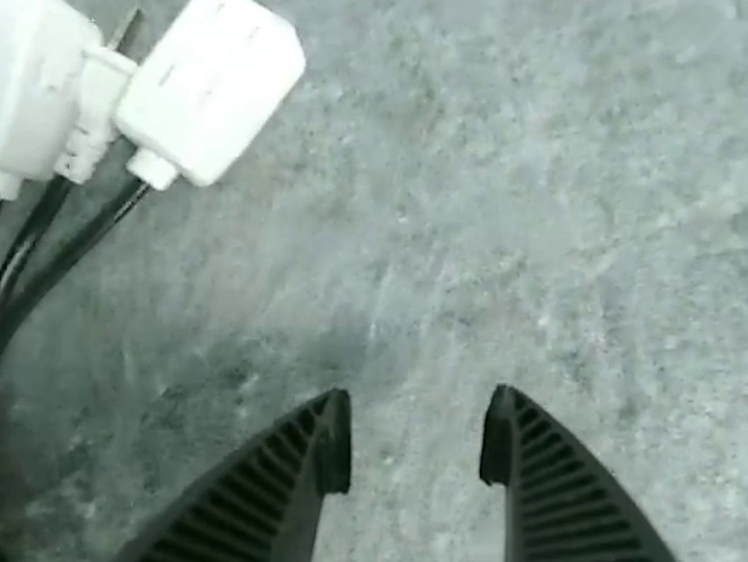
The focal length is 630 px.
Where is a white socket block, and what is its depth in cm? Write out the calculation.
Location: (210, 81)
Edge pixels: (157, 155), (266, 9)
Size in the image = sqrt((266 - 157)^2 + (155 - 9)^2) = 182 px
Physical size: about 4.8 cm
Depth = focal length * physical size / size in the image = 630 * 4.8 / 182 = 16.6 cm
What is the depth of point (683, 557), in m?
0.162
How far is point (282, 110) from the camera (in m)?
0.185
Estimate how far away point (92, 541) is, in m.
0.176
